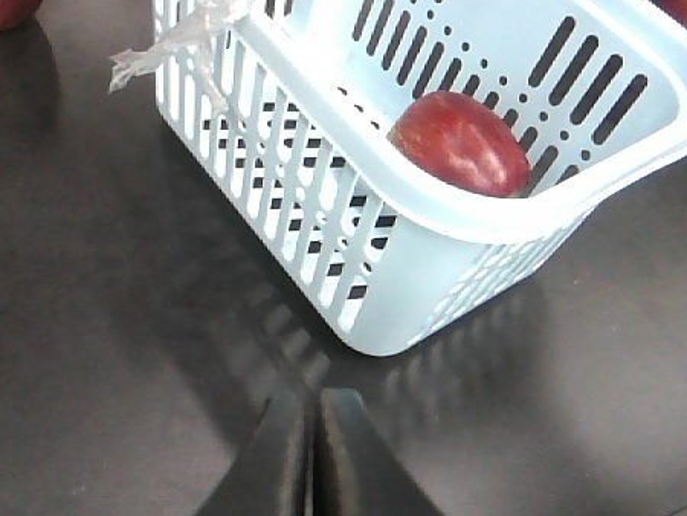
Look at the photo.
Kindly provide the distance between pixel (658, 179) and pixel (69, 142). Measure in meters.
~0.393 m
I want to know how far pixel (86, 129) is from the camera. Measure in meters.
~0.439 m
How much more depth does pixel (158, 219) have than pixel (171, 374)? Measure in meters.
~0.054 m
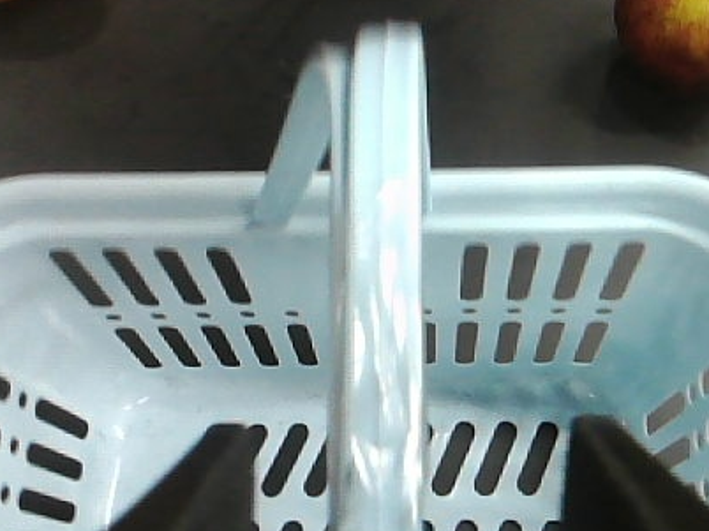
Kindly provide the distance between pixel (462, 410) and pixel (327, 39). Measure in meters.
~0.220 m
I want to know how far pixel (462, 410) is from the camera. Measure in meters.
~0.372 m
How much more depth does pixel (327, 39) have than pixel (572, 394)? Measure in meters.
~0.111 m
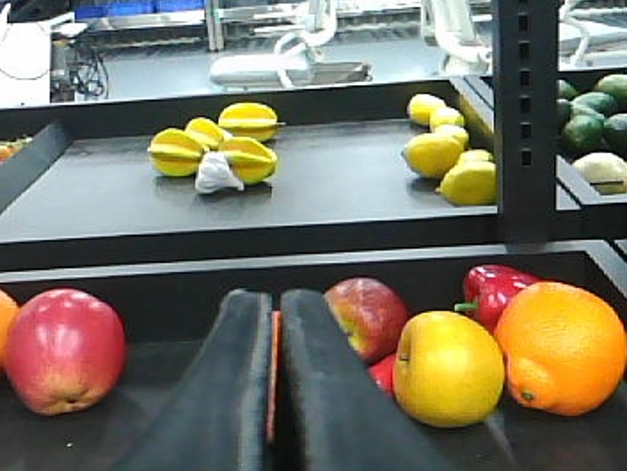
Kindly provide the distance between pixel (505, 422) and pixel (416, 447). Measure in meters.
~0.617 m
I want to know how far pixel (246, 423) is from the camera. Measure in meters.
~0.086 m
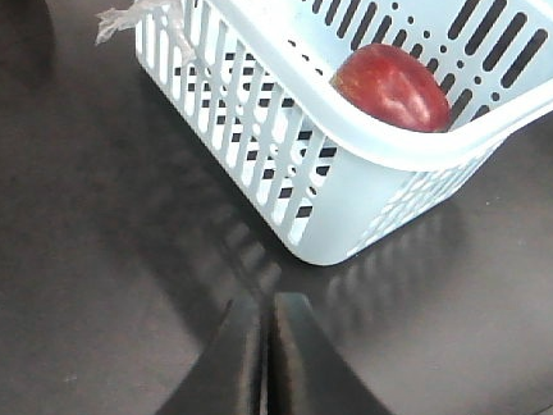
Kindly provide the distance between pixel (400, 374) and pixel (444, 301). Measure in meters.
~0.061 m
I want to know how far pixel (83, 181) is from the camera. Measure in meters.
~0.390 m
